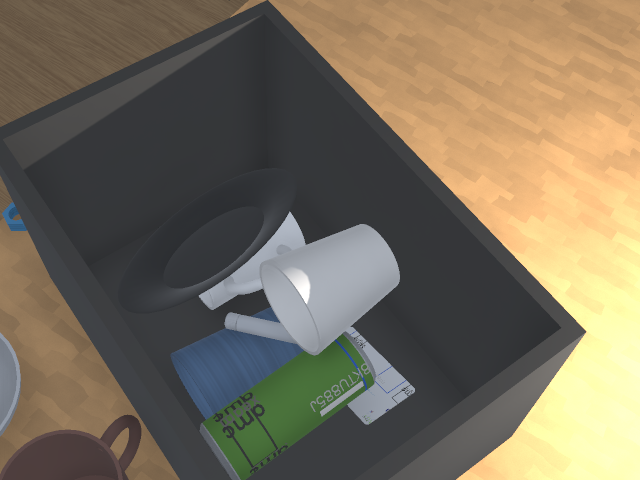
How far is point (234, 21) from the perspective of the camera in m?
0.705

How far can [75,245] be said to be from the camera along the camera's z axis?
2.585 feet

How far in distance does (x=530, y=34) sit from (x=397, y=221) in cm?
43.6

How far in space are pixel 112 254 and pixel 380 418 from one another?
30.7 centimetres

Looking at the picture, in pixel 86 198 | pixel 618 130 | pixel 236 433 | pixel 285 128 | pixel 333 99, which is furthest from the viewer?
pixel 618 130

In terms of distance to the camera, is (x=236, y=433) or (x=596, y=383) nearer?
(x=236, y=433)

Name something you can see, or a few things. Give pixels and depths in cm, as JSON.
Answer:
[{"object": "can", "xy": [287, 406], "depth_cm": 62.2}]

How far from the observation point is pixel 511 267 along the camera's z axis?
0.591 metres

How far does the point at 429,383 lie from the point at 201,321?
0.221 meters

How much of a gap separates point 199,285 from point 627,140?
532 millimetres

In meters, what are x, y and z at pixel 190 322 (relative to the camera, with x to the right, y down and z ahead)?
(-0.122, 0.078, 0.799)

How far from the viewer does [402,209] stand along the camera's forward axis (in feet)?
2.229

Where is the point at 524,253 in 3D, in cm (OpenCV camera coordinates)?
(20.7, 1.4, 85.5)

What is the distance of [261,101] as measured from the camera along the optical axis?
0.802 meters

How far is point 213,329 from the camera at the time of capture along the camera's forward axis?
796 millimetres

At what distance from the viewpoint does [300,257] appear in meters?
0.618

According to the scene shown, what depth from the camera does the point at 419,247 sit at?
68.9 cm

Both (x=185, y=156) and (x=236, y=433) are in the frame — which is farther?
(x=185, y=156)
